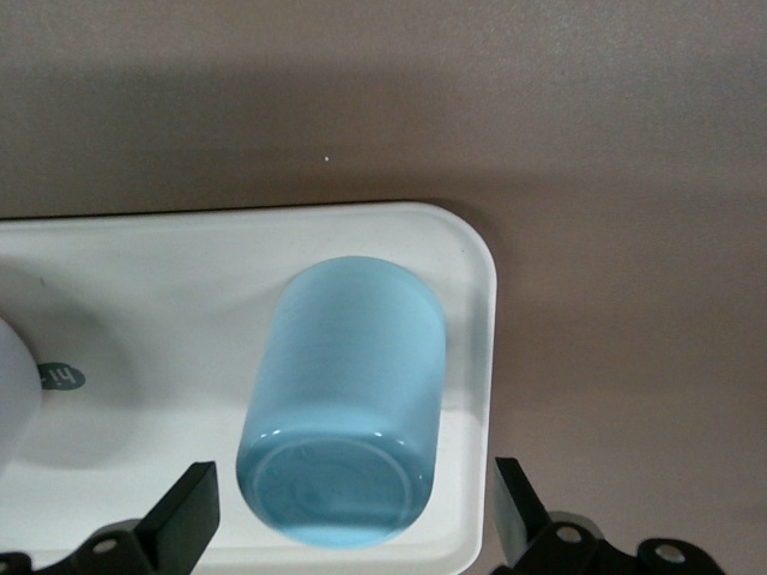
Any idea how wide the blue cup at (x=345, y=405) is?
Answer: 2.3 inches.
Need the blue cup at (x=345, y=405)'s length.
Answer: 4.1 inches.
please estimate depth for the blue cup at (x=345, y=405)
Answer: 4.9 inches.
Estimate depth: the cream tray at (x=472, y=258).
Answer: 7.4 inches.
